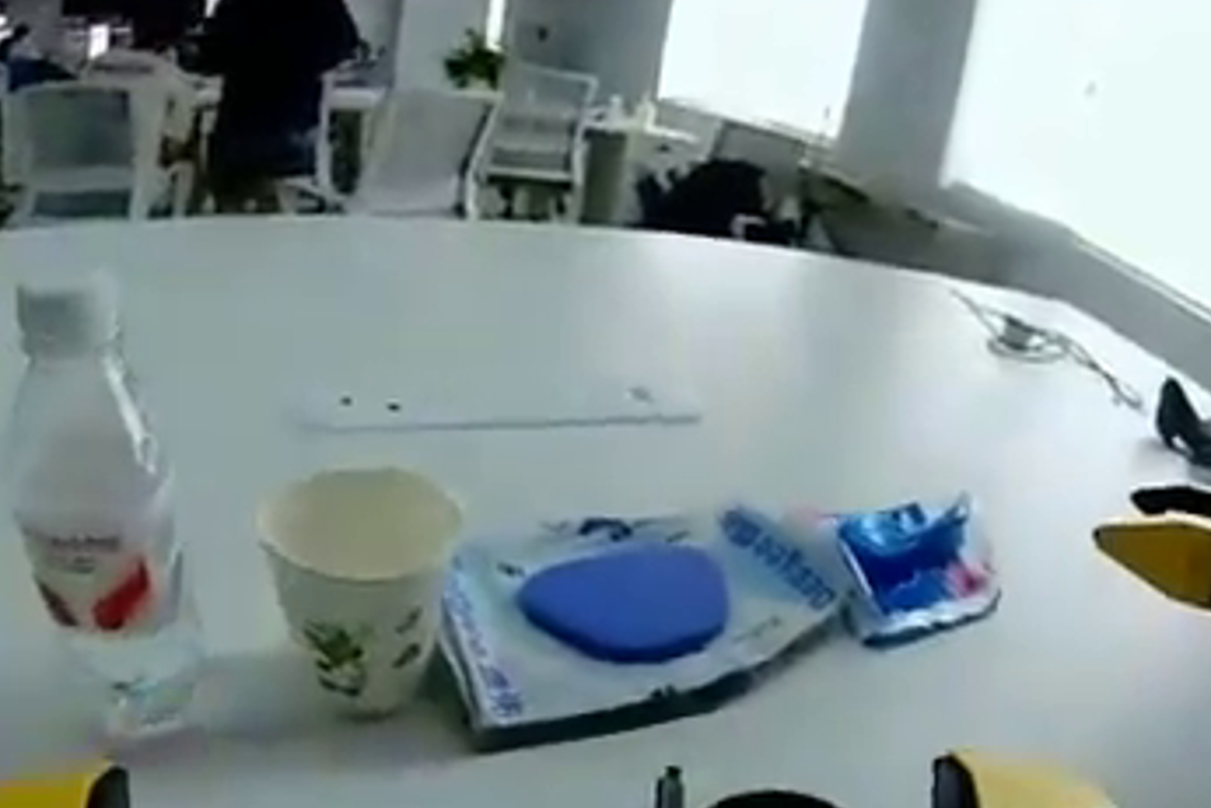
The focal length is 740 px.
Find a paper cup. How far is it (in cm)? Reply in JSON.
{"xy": [355, 543], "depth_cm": 28.4}
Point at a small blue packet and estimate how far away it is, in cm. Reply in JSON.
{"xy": [915, 575], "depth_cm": 40.0}
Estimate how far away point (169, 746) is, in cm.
25.2
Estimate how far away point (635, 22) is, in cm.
426.6
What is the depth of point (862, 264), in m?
1.233
